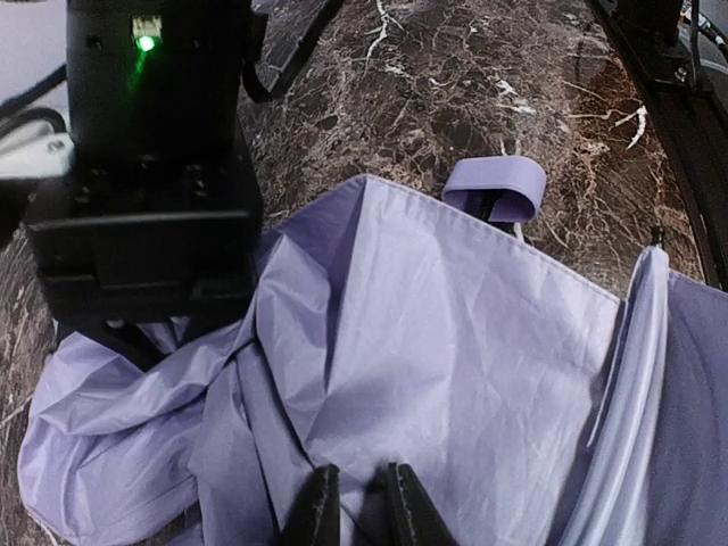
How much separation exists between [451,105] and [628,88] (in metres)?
0.148

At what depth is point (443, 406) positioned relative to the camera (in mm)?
96

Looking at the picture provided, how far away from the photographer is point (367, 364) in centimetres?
10.0

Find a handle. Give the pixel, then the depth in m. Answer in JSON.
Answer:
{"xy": [497, 188], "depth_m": 0.167}

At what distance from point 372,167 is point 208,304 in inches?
6.55

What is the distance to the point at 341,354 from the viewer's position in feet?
0.334

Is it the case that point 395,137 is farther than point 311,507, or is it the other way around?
point 395,137

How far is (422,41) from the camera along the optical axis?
301 millimetres

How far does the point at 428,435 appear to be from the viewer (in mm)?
94

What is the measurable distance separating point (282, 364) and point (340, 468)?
0.109 feet

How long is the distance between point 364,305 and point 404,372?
0.020m

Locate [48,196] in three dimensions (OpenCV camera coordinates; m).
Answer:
(-0.077, -0.020, 0.076)

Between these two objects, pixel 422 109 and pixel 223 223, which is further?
pixel 422 109

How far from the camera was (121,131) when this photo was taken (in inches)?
3.30

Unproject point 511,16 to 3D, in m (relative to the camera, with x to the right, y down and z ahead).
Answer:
(0.151, -0.249, 0.298)

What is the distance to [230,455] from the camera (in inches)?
4.57

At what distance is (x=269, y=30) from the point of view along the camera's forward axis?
386 mm

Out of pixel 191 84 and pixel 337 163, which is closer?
pixel 191 84
